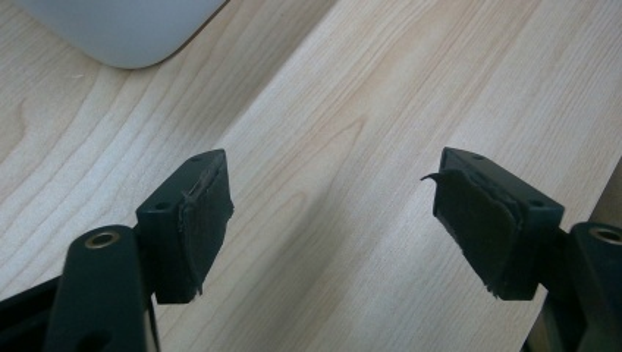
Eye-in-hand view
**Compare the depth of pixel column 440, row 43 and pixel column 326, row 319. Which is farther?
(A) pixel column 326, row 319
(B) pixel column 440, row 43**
(B) pixel column 440, row 43

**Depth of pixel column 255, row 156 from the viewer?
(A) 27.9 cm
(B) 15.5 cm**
(B) 15.5 cm

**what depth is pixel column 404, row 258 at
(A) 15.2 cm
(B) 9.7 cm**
(A) 15.2 cm

